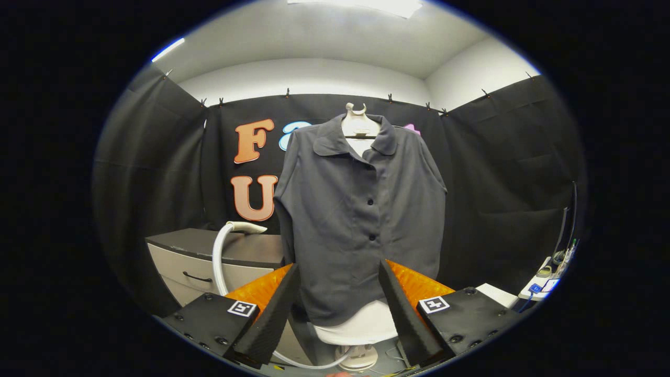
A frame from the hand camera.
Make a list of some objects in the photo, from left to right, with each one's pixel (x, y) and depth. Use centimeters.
black curtain: [220, 142], 93.9 cm
white garment steamer: [245, 227], 55.4 cm
orange letter F: [249, 134], 95.3 cm
blue letter: [283, 141], 98.7 cm
dark gray shirt: [341, 212], 40.5 cm

